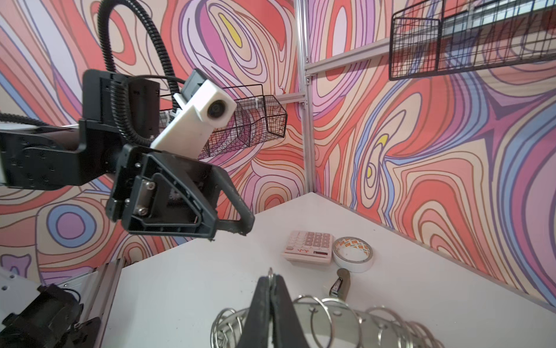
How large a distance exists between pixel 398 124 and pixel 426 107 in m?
0.07

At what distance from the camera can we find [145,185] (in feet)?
0.51

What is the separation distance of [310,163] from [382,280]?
50.3cm

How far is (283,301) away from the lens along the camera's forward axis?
7.5cm

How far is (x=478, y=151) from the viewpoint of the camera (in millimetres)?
422

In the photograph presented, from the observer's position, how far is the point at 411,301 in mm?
387

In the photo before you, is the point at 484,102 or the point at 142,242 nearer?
the point at 484,102

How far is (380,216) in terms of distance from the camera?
0.64 metres

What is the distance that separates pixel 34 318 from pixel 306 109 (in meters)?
0.82

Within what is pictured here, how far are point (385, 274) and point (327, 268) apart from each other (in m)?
0.12

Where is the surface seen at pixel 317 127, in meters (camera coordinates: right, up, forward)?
(0.155, 0.174, 0.804)

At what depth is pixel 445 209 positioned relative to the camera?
489 millimetres

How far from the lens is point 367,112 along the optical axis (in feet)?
2.00

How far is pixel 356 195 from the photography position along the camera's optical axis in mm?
707

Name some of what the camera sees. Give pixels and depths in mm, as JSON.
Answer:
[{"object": "pink calculator", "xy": [308, 245], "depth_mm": 516}, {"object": "small brown stapler", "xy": [340, 282], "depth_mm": 410}, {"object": "tape roll", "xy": [352, 253], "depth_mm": 506}]

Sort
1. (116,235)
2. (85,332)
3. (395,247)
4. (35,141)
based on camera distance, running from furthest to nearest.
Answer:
(116,235) → (395,247) → (85,332) → (35,141)

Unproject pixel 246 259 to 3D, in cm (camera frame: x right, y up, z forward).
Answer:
(-8.8, -21.7, 53.1)

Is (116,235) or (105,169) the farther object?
(116,235)
